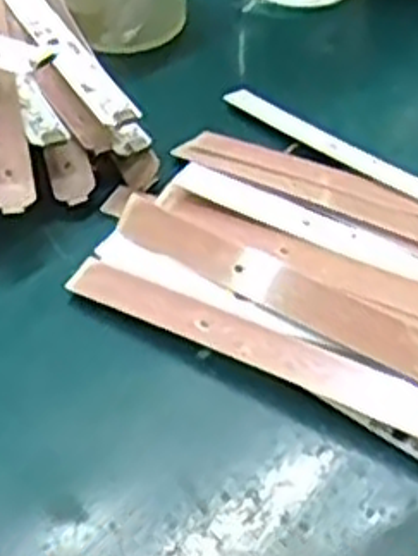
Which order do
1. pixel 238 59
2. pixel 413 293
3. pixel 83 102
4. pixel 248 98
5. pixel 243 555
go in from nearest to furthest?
pixel 243 555
pixel 413 293
pixel 83 102
pixel 248 98
pixel 238 59

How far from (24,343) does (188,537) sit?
0.334 ft

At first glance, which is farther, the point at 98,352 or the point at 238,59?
the point at 238,59

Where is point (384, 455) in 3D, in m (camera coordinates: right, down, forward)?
(0.061, 0.060, 0.358)

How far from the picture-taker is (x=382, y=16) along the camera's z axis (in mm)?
536

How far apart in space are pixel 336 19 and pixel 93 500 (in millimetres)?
300

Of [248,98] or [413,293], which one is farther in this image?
[248,98]

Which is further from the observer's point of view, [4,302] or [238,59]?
[238,59]

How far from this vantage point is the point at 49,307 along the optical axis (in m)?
0.408

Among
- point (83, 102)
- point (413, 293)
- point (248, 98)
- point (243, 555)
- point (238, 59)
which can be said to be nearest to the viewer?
point (243, 555)

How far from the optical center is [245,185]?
1.405 feet

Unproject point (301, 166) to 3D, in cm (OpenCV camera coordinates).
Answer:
(4.1, -4.9, 44.5)

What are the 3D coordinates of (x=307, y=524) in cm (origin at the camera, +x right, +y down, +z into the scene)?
(3.3, 8.0, 34.7)

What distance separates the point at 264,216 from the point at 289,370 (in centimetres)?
7.6

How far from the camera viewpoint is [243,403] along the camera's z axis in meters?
0.377

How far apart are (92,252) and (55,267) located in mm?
16

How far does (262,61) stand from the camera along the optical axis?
539mm

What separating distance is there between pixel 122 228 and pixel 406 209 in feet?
0.388

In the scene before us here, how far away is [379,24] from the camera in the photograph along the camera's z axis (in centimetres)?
53.3

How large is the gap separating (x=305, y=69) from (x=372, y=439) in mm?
238

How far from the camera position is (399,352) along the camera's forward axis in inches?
14.39

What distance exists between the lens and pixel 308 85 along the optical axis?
0.530 metres

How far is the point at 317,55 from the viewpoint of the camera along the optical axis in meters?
0.529
